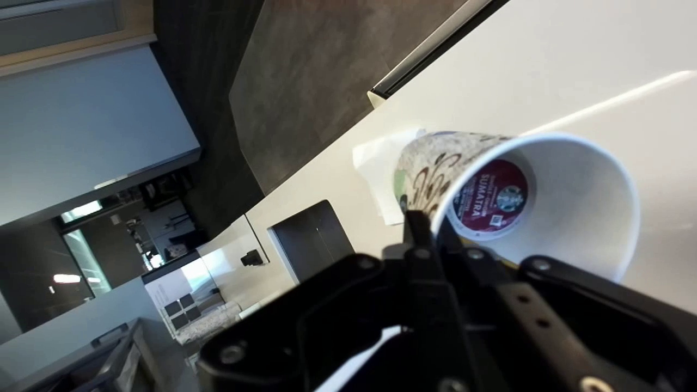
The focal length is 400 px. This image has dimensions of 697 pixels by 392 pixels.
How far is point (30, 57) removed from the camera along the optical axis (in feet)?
14.01

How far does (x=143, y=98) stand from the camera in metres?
4.96

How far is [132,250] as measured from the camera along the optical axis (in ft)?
20.02

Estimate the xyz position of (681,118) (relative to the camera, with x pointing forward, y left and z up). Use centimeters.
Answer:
(29.8, -24.5, 5.9)

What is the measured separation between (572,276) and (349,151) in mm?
609

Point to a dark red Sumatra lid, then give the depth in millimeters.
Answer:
(493, 196), 223 millimeters

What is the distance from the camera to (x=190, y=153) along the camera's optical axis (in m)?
5.26

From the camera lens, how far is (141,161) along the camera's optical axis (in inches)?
188.42

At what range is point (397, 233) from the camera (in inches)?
27.29

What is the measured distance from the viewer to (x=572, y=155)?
0.606ft

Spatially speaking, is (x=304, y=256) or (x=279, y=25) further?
(x=279, y=25)

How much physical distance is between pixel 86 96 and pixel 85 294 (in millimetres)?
2865

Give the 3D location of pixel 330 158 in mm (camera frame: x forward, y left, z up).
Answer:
(779, 41, 77)

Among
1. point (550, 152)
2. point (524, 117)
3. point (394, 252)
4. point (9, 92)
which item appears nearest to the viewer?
point (394, 252)

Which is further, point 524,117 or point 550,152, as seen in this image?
point 524,117

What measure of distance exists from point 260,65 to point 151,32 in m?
3.11

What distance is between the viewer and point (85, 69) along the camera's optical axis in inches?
182.76

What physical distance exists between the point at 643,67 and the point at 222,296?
346.0cm
